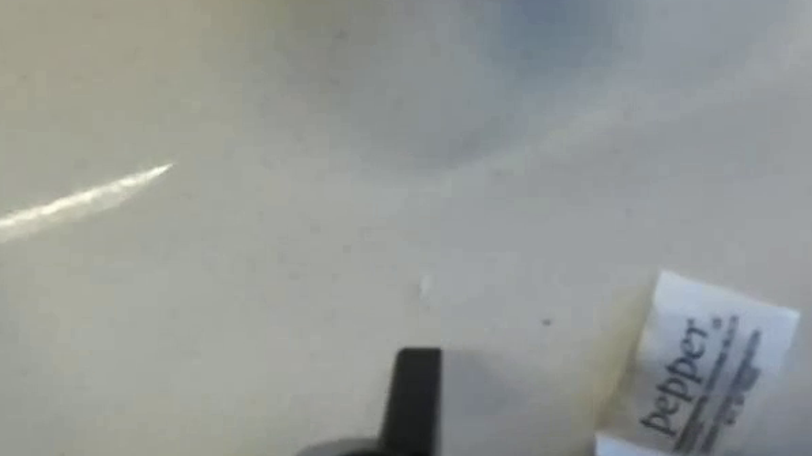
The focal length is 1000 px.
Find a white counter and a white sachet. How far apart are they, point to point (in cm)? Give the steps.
White counter: at (70, 418), depth ≈ 17.5 cm
White sachet: at (702, 384), depth ≈ 17.2 cm
Difference across the image ≈ 11.0 cm
Depth difference = 17.5 - 17.2 = 0.3 cm
Total distance = √(difference across the image² + depth difference²) = √(11.0² + 0.3²) = 11.0 cm
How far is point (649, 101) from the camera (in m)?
0.155
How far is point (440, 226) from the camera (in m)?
0.162
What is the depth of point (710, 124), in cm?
15.7
